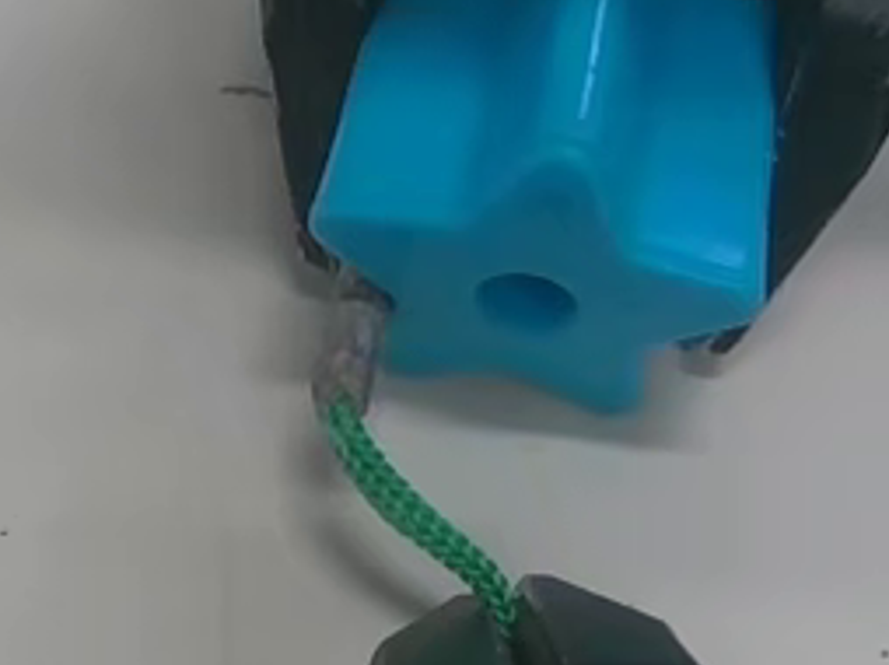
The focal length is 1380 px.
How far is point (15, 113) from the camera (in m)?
0.13
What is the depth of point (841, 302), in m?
0.13
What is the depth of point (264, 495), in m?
0.11
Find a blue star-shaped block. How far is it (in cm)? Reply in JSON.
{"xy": [551, 159], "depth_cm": 9.3}
